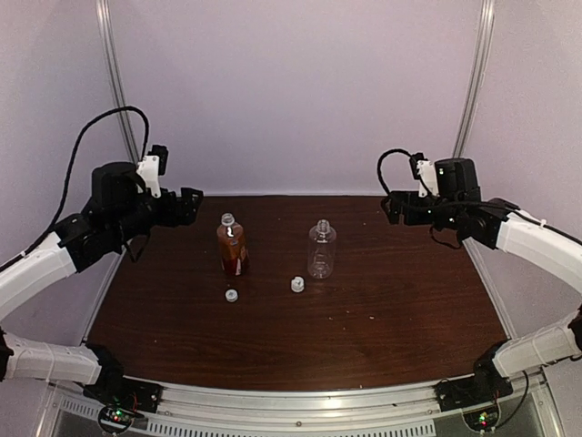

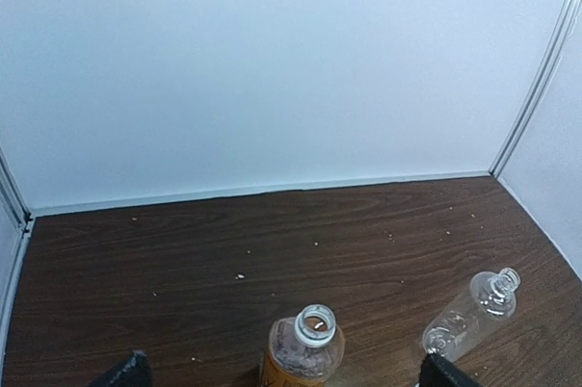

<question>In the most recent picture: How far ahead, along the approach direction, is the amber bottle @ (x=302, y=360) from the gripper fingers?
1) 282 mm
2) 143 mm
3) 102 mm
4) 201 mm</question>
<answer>3</answer>
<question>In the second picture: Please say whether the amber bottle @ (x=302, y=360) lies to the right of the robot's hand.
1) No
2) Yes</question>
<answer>2</answer>
